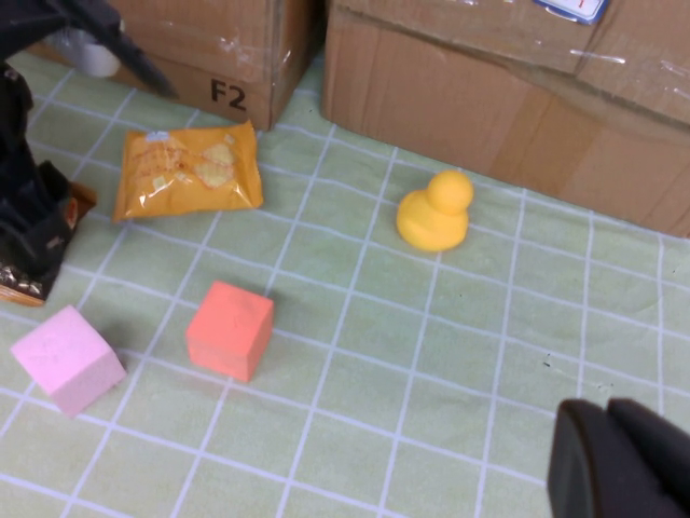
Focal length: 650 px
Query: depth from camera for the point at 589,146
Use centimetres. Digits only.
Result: 41.8
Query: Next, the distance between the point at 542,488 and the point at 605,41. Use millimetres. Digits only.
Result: 238
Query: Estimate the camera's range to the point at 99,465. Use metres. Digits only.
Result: 0.326
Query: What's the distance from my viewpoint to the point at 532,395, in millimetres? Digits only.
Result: 377
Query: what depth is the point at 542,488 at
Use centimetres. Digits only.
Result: 34.8
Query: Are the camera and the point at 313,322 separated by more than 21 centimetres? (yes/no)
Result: yes
